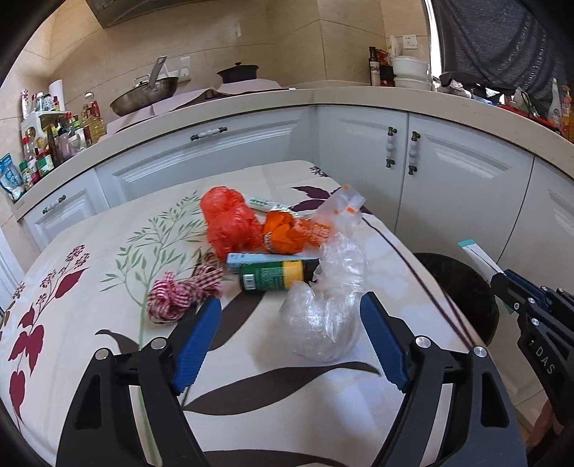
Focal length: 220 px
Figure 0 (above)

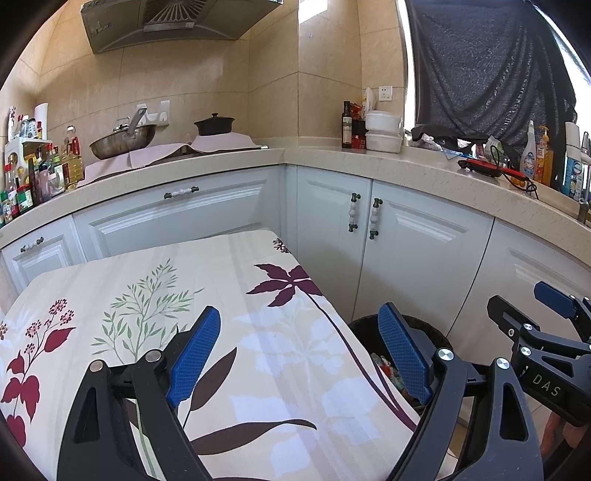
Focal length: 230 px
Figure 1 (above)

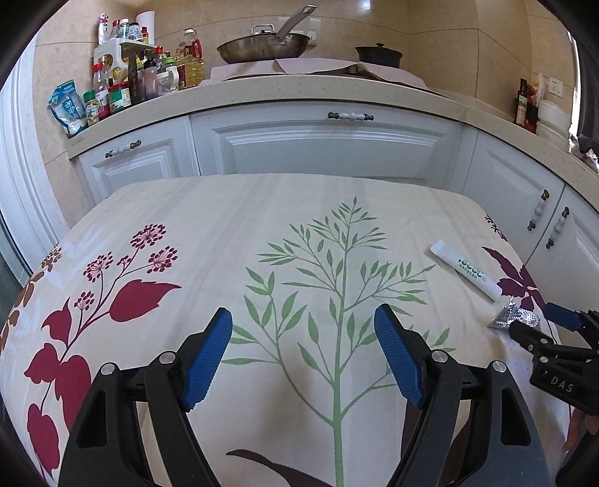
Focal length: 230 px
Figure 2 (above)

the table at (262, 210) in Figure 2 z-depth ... 29cm.
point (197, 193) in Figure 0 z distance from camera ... 38cm.
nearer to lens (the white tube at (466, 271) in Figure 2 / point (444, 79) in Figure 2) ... The white tube at (466, 271) in Figure 2.
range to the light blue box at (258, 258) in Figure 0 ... 18cm.
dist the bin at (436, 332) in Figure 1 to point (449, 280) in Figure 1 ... 13cm.
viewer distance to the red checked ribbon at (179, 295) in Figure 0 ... 15cm.
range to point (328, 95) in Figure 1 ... 90cm.
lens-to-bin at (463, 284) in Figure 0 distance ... 39cm.
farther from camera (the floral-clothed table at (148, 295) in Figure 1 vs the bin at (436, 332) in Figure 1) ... The bin.
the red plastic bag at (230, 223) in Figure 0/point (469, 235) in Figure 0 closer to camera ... The red plastic bag at (230, 223) in Figure 0.
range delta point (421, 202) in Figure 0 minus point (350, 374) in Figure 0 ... 41cm.
